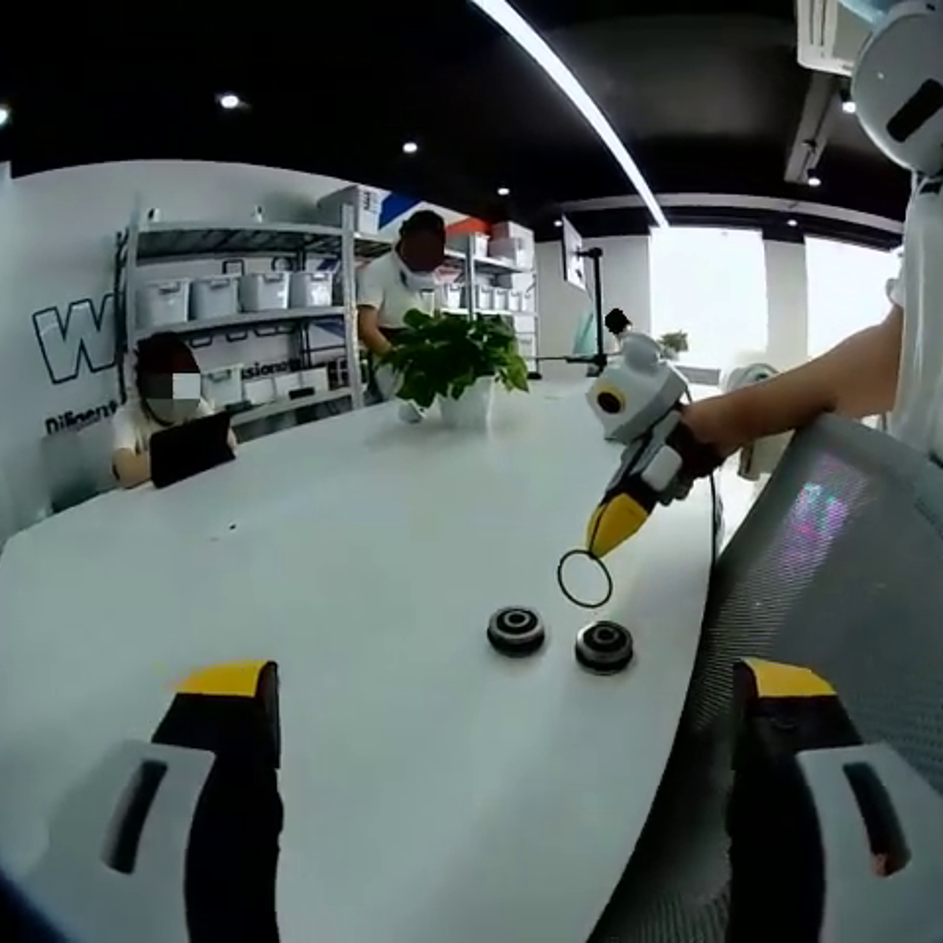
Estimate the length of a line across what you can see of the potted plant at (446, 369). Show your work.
Physical size: about 34.0 cm
Edges: (389, 364), (528, 377)
Size in pixels = sqrt((528 - 389)^2 + (377 - 364)^2) = 140 px
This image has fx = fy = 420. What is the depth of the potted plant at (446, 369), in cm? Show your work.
Depth = focal length * physical size / size in pixels = 420 * 34.0 / 140 = 102.0 cm
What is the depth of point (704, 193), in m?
3.745
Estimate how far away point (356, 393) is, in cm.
257.4
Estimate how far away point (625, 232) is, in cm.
513.8
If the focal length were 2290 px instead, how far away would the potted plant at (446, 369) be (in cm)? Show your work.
Depth = focal length * physical size / size in pixels = 2290 * 34.0 / 140 = 556.1 cm
